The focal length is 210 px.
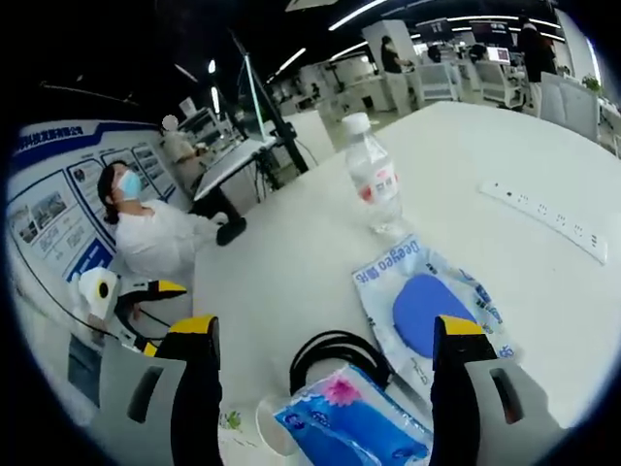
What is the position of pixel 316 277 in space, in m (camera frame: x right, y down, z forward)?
(-0.008, 0.076, 0.301)

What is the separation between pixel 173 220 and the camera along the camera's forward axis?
0.806m

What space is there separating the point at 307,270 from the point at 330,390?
19.8 centimetres

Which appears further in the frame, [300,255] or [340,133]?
[340,133]

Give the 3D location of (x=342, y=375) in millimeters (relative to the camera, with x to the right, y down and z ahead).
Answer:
(18, 134, 148)

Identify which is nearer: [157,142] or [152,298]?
[152,298]

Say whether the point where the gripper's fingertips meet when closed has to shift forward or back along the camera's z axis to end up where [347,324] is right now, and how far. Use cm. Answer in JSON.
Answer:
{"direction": "forward", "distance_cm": 9.7}

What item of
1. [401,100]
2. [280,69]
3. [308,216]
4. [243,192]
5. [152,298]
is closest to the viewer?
[152,298]

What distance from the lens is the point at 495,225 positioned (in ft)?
0.725

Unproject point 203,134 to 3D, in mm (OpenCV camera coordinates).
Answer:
(-2791, -2160, 3884)

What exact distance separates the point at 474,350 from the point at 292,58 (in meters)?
5.666

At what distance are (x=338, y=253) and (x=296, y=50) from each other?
218.06 inches

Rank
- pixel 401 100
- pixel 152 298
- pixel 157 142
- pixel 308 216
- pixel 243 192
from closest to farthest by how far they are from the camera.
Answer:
pixel 152 298 < pixel 308 216 < pixel 243 192 < pixel 401 100 < pixel 157 142

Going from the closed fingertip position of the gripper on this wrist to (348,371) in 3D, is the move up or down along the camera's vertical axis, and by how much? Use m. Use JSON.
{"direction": "down", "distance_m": 0.075}

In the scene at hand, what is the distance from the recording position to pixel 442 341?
77mm

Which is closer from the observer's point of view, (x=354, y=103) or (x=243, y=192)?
(x=243, y=192)

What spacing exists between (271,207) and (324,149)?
166.5 centimetres

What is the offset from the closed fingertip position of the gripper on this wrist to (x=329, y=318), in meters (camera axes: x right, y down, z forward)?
(-0.002, 0.061, 0.112)

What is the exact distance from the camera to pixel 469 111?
0.554 metres

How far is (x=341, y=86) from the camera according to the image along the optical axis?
163.65 inches

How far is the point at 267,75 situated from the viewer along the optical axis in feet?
12.764

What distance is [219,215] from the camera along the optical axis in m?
1.065

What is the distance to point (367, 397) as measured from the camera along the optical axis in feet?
0.420

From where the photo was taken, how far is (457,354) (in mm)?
64

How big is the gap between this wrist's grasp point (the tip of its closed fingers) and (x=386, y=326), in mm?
93

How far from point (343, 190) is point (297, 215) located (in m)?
0.115

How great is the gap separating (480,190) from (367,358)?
323mm
